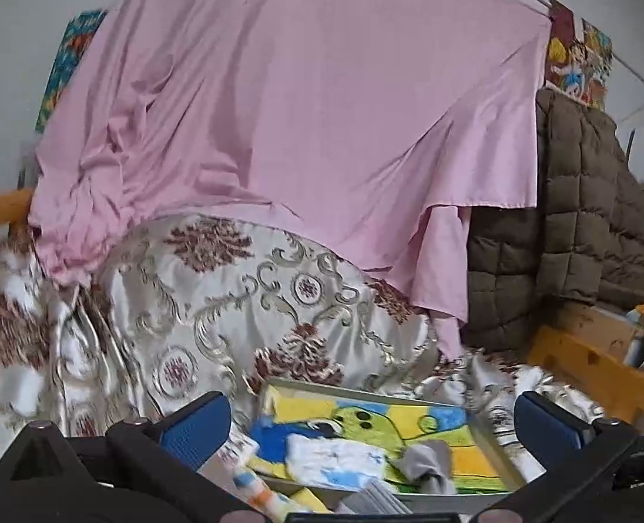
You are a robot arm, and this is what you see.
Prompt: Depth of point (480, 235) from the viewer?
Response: The depth is 97.8 centimeters.

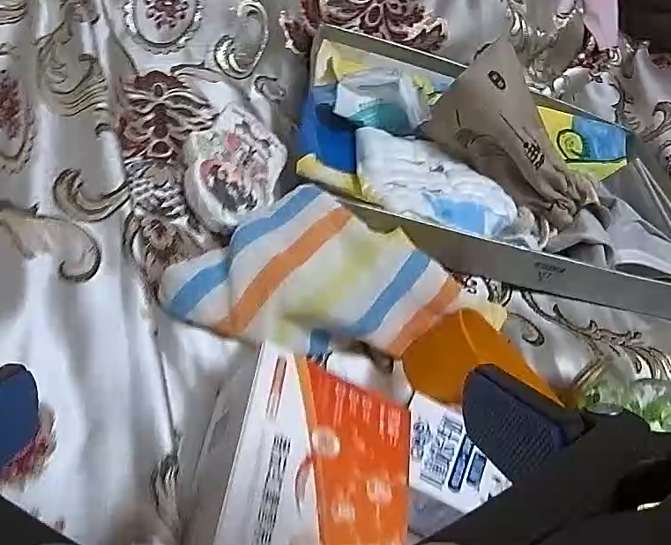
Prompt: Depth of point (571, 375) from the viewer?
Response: The depth is 40.0 centimeters.

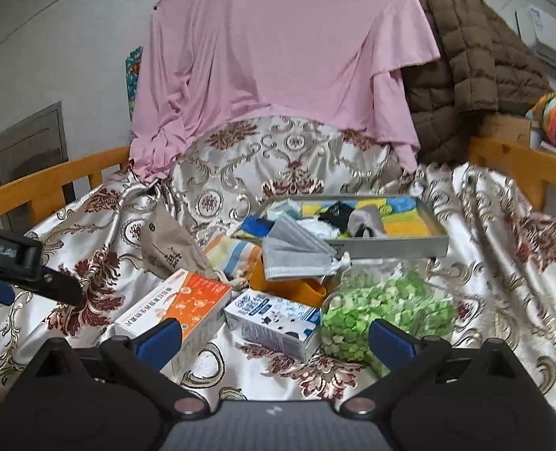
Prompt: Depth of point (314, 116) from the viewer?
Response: The depth is 107.5 centimeters.

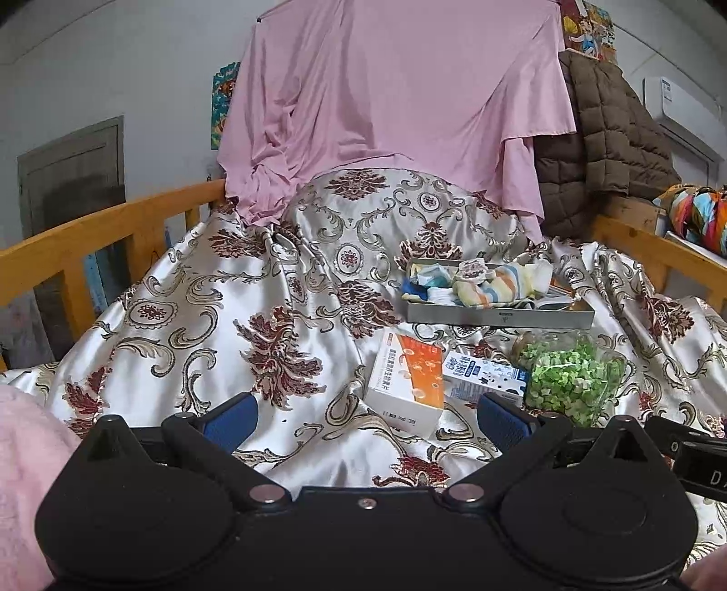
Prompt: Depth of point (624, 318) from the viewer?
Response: The depth is 50.2 centimeters.

